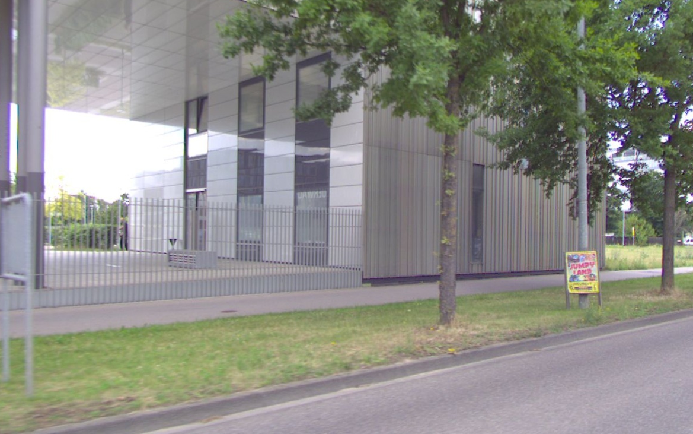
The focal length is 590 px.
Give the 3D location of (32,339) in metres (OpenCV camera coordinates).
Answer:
(-4.46, 1.67, 8.10)

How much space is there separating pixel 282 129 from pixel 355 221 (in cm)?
516

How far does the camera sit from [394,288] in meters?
17.1

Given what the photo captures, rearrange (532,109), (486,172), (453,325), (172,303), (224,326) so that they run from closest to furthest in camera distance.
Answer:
(453,325) → (224,326) → (172,303) → (532,109) → (486,172)

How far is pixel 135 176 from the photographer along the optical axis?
98.4 feet

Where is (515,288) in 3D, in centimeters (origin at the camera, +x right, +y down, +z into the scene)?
(520, 213, 1843)

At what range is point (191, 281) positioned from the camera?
45.1ft

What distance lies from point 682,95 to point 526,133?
3.93 m

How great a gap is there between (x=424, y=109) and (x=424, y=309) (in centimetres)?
508

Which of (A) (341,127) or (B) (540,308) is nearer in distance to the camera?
(B) (540,308)

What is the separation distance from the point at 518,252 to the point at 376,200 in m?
8.18

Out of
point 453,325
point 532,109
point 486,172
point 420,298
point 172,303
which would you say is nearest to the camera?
point 453,325

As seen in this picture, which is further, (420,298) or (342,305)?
(420,298)

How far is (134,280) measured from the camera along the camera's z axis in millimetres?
12777

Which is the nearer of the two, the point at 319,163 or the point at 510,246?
the point at 319,163

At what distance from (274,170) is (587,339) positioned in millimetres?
13834

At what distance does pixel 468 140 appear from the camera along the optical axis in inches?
838

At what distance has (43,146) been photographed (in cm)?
1191

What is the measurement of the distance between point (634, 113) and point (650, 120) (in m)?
0.61

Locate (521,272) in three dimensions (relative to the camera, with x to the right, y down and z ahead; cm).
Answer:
(692, 211, 2364)

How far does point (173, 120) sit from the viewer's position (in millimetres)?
26961

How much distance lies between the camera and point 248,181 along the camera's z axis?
22.3 m

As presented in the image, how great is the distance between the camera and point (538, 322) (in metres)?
9.93
